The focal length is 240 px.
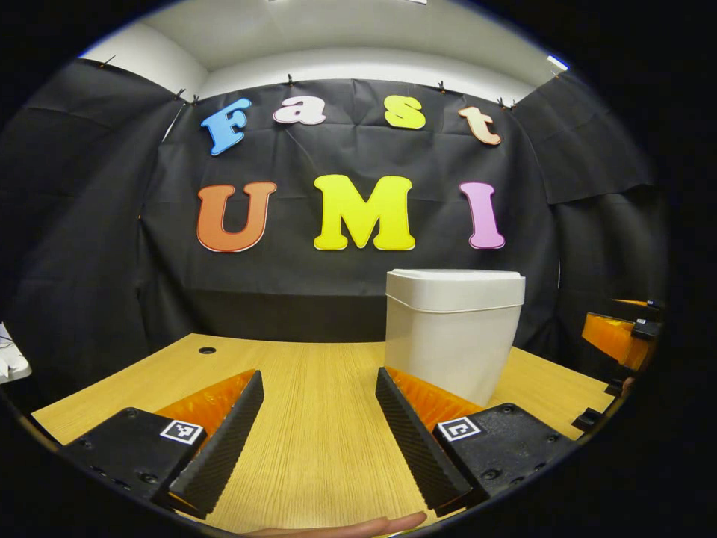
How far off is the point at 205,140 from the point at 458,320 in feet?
3.69

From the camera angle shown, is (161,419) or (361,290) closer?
(161,419)

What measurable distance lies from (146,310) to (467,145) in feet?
4.83

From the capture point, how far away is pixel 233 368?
466mm

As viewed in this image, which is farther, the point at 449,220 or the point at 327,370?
the point at 449,220

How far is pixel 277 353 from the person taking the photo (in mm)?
612

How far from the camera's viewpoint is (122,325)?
0.50 metres

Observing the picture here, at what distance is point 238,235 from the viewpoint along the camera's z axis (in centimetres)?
72.2

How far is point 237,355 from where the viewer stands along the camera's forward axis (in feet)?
1.81

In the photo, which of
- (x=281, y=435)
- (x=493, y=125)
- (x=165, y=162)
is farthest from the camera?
(x=493, y=125)

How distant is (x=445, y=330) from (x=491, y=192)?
0.80 metres

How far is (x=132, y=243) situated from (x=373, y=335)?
37.27 inches

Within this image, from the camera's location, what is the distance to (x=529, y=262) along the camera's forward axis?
0.79 meters

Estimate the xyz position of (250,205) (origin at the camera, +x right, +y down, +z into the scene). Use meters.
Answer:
(-0.364, -0.254, 0.734)

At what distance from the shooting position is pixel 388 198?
0.78 m

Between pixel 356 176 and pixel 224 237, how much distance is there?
517mm

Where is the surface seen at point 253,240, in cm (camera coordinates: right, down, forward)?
(-34.3, -11.0, 72.9)

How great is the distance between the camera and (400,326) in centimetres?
34.2

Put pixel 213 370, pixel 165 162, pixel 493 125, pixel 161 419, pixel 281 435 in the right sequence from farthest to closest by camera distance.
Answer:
pixel 493 125 → pixel 165 162 → pixel 213 370 → pixel 281 435 → pixel 161 419

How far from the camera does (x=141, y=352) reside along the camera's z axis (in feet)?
1.85

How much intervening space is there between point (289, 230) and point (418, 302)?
0.58m

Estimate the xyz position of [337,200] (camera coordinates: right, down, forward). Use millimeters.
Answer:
(-66, -260, 768)
